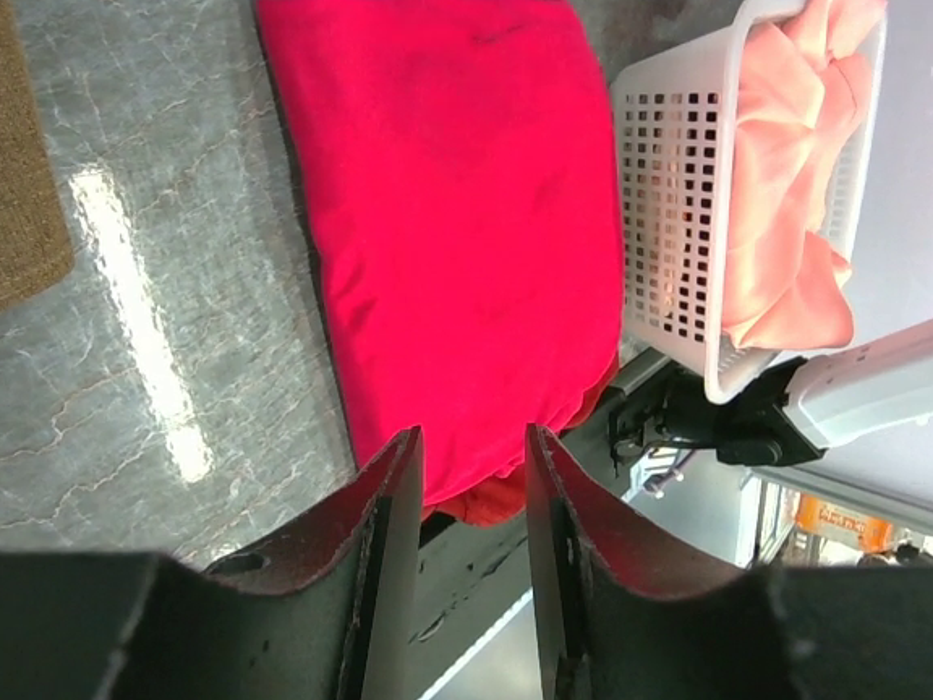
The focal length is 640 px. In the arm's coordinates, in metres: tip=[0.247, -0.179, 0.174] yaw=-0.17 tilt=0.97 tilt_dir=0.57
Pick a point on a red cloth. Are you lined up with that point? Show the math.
Red cloth: pixel (446, 107)
Where the gripper would land if lowered straight down: (177, 325)
Error right in the image ≈ 0.127 m
Error up in the image ≈ 0.089 m
Image right, in the arm's axes = (cos(yaw), sin(yaw)) = (cos(-0.17), sin(-0.17)) = (0.986, -0.169)
Image up, in the arm's axes = (-sin(yaw), cos(yaw)) = (0.169, 0.986)
Move = error right × image right + error up × image up = 0.127 × (0.986, -0.169) + 0.089 × (0.169, 0.986) = (0.140, 0.066) m
Target = tip + move = (0.247, -0.179) + (0.140, 0.066) = (0.387, -0.113) m
Distance to move = √(0.140² + 0.066²) = 0.155 m
Lined up (within 0.02 m)? 0.155 ≥ 0.02, so no
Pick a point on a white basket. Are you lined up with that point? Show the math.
White basket: pixel (676, 96)
Where the gripper would land if lowered straight down: (177, 325)
Error right in the image ≈ 0.302 m
Error up in the image ≈ 0.105 m
Image right, in the arm's axes = (cos(yaw), sin(yaw)) = (cos(-0.17), sin(-0.17)) = (0.986, -0.169)
Image up, in the arm's axes = (-sin(yaw), cos(yaw)) = (0.169, 0.986)
Move = error right × image right + error up × image up = 0.302 × (0.986, -0.169) + 0.105 × (0.169, 0.986) = (0.316, 0.052) m
Target = tip + move = (0.247, -0.179) + (0.316, 0.052) = (0.563, -0.127) m
Distance to move = √(0.316² + 0.052²) = 0.320 m
Lined up (within 0.02 m)? 0.320 ≥ 0.02, so no
